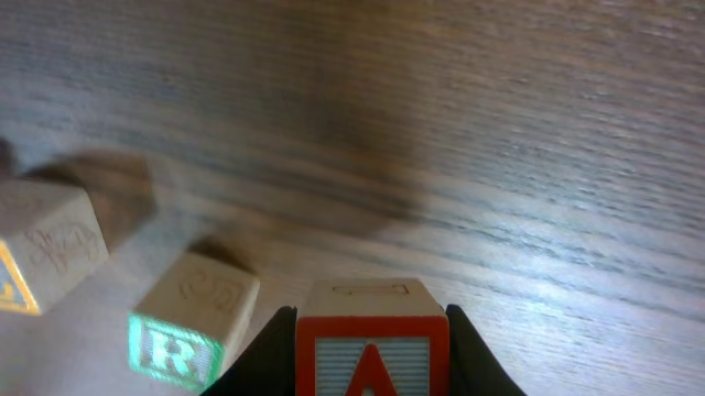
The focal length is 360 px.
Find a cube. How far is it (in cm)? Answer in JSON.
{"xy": [372, 330], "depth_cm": 6.9}
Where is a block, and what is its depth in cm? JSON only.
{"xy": [52, 245], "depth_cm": 11.0}
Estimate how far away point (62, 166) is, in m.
0.120
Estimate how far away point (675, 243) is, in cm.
10.5
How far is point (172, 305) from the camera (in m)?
0.111
